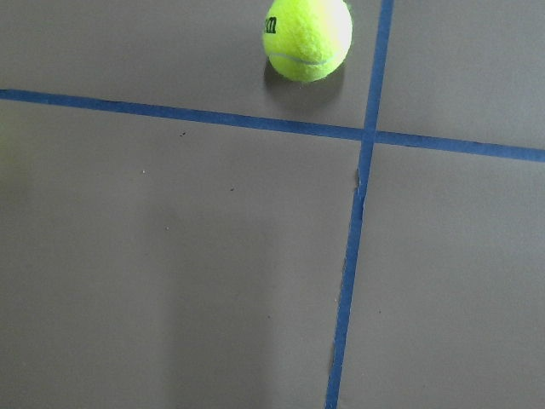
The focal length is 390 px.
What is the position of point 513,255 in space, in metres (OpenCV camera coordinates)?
(0.200, 0.043, 0.326)

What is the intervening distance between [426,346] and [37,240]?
0.358 meters

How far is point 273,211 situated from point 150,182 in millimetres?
113

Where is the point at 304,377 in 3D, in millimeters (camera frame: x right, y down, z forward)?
(27, 152, 343)

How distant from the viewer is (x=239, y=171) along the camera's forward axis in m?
0.344

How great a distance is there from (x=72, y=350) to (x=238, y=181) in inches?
8.59

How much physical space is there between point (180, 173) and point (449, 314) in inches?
10.27

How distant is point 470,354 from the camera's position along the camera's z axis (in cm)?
33.1

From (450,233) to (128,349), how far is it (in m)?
0.301

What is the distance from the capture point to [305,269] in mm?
341

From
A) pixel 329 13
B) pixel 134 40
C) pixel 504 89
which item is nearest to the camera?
pixel 329 13

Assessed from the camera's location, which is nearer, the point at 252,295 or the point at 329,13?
the point at 329,13

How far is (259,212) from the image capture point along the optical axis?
343 mm

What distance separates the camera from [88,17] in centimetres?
35.2

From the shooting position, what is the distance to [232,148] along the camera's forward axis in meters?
0.344

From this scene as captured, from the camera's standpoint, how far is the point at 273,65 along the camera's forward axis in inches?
11.95

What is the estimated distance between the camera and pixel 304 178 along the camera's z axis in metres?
0.339

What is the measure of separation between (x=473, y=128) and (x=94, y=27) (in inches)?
13.41

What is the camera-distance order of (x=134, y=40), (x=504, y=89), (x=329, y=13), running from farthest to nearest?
(x=134, y=40), (x=504, y=89), (x=329, y=13)

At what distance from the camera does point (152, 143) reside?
1.147 ft

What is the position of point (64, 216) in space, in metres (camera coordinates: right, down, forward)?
(-0.190, 0.012, 0.358)

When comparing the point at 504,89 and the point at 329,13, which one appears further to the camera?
the point at 504,89
